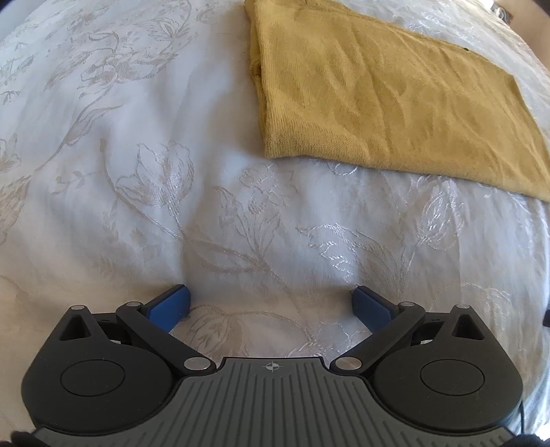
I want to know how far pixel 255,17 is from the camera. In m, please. I'd estimate 0.176 m.
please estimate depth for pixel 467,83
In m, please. I'd estimate 0.192 m.
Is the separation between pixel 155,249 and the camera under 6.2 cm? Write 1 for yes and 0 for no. 0
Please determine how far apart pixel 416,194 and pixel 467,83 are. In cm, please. 20.4 cm
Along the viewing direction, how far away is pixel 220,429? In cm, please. 3.8 cm.
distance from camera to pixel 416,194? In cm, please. About 14.3 cm.
